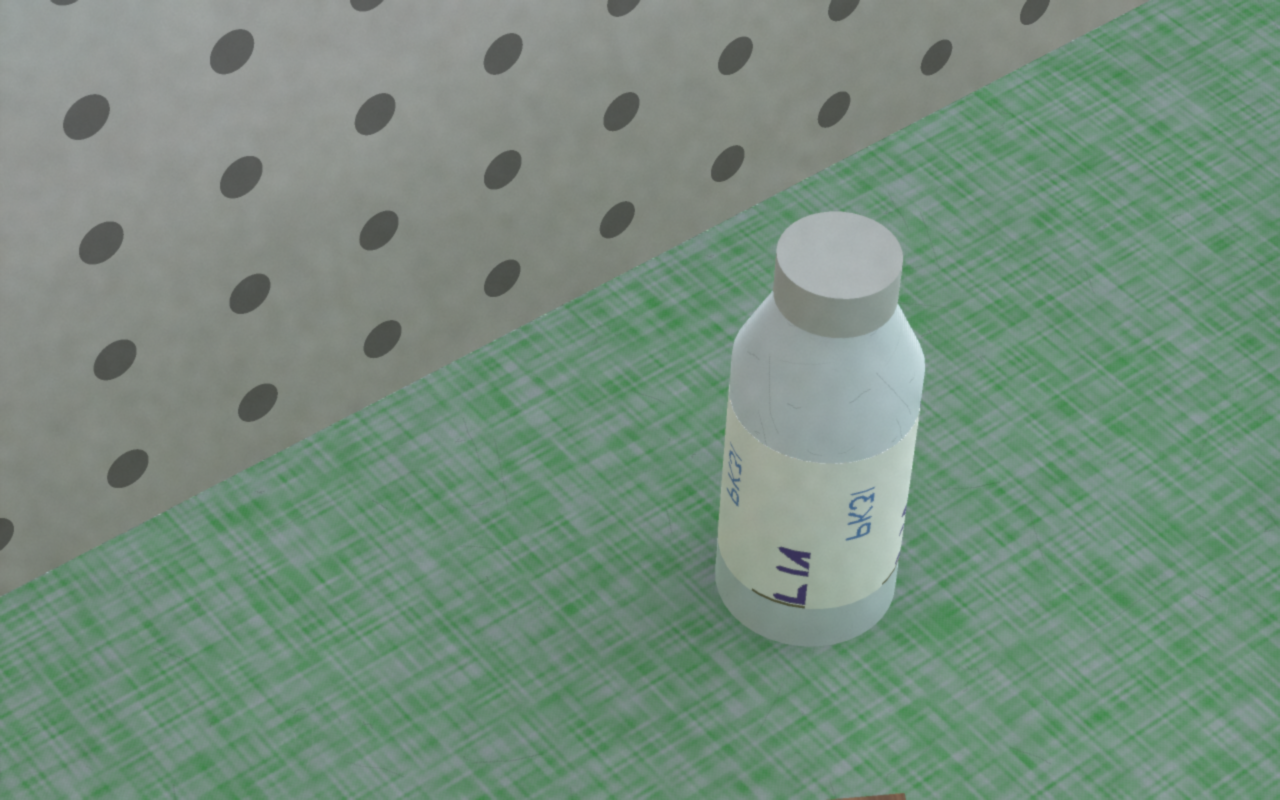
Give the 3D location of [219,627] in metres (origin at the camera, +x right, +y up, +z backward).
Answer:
(-0.108, -0.058, -0.833)

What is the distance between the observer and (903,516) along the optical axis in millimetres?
822

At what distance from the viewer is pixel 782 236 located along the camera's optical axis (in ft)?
2.530

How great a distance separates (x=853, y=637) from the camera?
0.837 metres

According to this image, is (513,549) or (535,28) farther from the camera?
(535,28)

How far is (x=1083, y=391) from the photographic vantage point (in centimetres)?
90.2

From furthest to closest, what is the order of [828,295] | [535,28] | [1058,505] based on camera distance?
[535,28], [1058,505], [828,295]

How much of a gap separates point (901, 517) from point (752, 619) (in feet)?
0.159

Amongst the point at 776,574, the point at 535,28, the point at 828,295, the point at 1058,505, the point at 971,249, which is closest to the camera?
the point at 828,295

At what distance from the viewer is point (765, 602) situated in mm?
827

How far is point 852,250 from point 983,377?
5.76 inches

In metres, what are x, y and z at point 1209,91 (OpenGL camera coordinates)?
(0.174, 0.094, -0.993)

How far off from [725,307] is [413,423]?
9.9 centimetres

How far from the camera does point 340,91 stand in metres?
1.045

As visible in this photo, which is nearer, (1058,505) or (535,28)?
(1058,505)

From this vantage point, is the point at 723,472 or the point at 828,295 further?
the point at 723,472

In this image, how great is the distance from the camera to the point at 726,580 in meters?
0.837

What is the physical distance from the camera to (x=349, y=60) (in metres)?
1.039

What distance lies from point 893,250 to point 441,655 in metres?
0.161

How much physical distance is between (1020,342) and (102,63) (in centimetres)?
28.6

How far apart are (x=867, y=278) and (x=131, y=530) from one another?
0.218m

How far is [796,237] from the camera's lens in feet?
2.530

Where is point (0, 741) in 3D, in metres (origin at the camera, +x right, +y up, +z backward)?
(-0.159, -0.085, -0.805)
